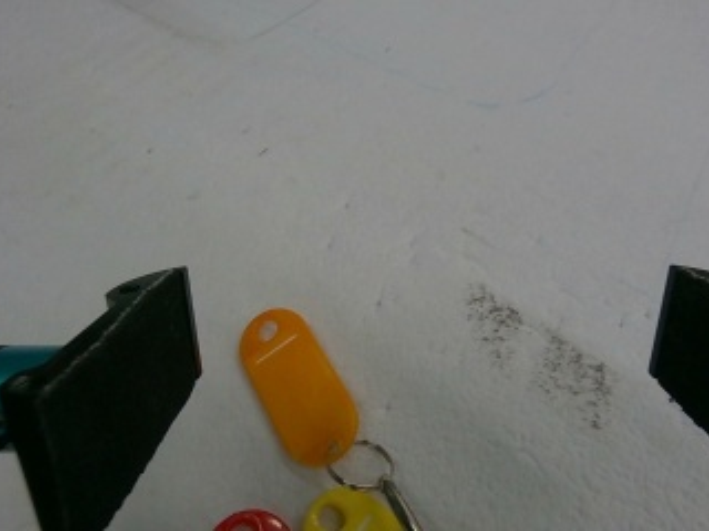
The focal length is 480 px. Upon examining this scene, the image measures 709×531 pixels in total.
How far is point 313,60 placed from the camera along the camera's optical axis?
0.733ft

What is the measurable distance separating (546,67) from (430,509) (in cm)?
20.2

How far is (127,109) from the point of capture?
20.2 centimetres

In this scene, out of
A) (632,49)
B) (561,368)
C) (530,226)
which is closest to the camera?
(561,368)

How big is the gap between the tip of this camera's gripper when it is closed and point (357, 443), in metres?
0.045

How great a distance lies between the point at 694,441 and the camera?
13.1 cm

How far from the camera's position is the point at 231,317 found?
0.493ft

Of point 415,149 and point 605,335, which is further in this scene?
point 415,149

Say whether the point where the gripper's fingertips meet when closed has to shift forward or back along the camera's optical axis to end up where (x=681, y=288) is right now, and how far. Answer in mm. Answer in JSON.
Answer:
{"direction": "back", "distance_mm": 28}

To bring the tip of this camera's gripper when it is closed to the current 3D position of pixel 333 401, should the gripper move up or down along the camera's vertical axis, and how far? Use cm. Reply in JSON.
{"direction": "down", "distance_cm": 2.8}

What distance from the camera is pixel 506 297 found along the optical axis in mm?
156

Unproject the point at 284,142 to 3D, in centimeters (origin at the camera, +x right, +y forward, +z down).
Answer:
(-2.8, 19.3, -4.9)

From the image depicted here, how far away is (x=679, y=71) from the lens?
22.7 cm

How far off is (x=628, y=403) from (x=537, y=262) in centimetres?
5.2

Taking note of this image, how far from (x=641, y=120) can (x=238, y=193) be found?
0.577 feet

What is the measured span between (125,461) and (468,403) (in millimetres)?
94

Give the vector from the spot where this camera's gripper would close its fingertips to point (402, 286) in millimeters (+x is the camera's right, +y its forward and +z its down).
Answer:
(3, 46, -2)

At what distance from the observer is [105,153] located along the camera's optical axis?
18.8cm

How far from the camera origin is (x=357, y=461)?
0.127 meters

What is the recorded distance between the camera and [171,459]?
0.417 ft

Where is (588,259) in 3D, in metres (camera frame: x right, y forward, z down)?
(0.082, 0.165, -0.002)

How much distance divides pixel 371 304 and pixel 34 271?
0.110 metres

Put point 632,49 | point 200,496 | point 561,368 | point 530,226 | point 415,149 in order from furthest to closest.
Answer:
point 632,49
point 415,149
point 530,226
point 561,368
point 200,496

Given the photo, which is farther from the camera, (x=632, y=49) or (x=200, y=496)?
(x=632, y=49)

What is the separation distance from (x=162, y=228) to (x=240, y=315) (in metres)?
0.045

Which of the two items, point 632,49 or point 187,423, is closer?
point 187,423

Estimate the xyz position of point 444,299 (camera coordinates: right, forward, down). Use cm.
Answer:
(2.9, 15.5, 1.1)
